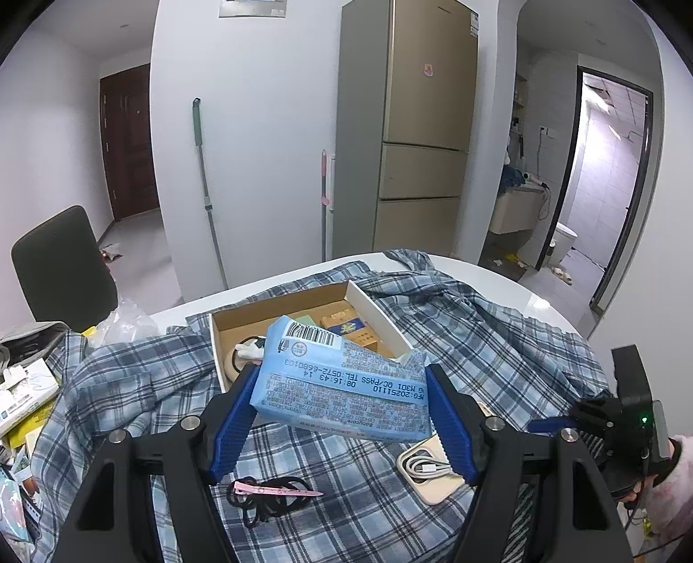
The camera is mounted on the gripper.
Tell me how far into the scene the cardboard box seen at (297, 306) sits, measured from the camera. [cm] Return JSON. -> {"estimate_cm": 44.6}
Tell me how far into the scene pixel (521, 325) sits, measured from the camera. [cm] Return JSON. -> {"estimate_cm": 45.8}
Tell me how far into the scene the blue wipes packet seen at (343, 387) sits, measured from the camera. [cm] Return JSON. -> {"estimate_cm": 9.9}
Tell me how far into the scene the pink hair clip seen at (276, 490) sits, measured from the camera. [cm] Return JSON. -> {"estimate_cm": 20.1}
Tell me how far into the scene the bench seen at (541, 306) sits, measured from the camera. [cm] Return JSON. -> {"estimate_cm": 52.3}
Tell me how far into the scene pixel (182, 202) sits, measured from the camera. [cm] Return JSON. -> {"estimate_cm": 114.5}
